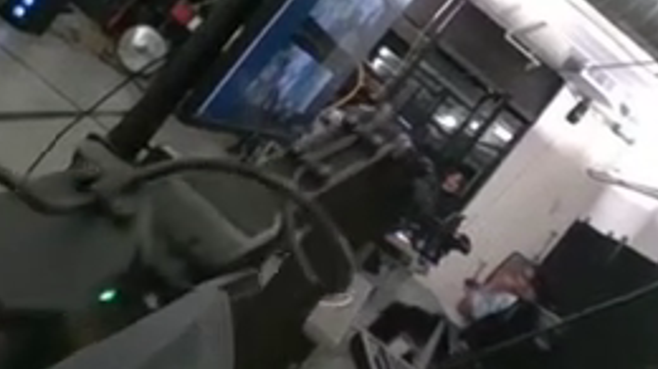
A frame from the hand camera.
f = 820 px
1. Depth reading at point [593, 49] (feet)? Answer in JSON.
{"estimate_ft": 17.6}
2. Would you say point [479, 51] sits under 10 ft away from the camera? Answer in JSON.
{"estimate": false}
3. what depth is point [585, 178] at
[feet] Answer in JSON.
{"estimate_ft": 17.7}
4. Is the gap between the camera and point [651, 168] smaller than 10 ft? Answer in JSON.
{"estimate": false}
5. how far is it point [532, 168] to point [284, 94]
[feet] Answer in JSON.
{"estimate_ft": 14.0}
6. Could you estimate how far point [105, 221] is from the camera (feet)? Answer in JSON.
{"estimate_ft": 1.2}
